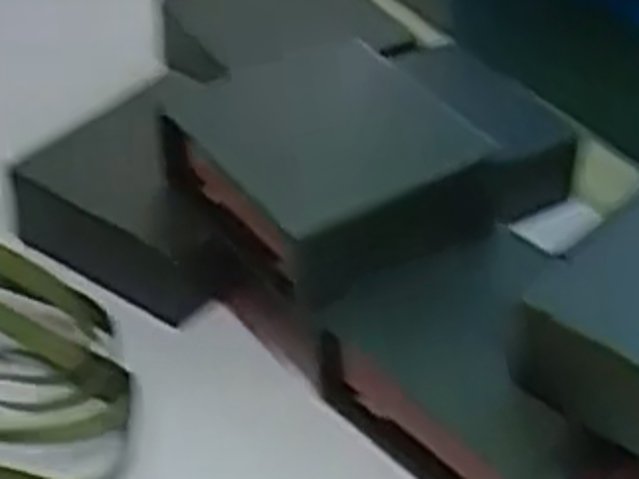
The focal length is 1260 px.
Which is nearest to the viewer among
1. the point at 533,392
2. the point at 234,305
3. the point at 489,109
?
the point at 533,392

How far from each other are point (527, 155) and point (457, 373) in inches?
5.55

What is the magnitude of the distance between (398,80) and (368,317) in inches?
5.33

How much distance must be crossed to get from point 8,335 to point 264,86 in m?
0.135

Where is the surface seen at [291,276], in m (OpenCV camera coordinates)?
(-0.009, 0.012, 0.425)

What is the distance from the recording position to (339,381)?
1.439 ft

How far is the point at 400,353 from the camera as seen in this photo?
0.424 m

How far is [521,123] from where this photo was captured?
20.59 inches

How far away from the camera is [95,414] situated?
415mm

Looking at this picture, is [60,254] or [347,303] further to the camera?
[60,254]

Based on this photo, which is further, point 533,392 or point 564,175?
point 564,175

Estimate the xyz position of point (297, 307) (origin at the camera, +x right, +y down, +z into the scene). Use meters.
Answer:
(-0.007, 0.024, 0.432)

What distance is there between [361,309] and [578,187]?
0.145 metres

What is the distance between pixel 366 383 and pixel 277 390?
0.035m

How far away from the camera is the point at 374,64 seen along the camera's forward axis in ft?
1.623

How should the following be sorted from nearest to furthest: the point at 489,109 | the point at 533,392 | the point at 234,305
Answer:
the point at 533,392, the point at 234,305, the point at 489,109

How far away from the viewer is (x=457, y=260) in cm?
43.1

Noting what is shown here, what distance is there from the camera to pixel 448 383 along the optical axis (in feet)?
1.373

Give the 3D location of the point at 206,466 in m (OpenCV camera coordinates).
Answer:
(-0.040, 0.080, 0.444)

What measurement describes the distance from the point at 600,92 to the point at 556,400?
1.181 feet

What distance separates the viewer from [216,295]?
18.28 inches

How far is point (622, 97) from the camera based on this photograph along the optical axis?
0.721m
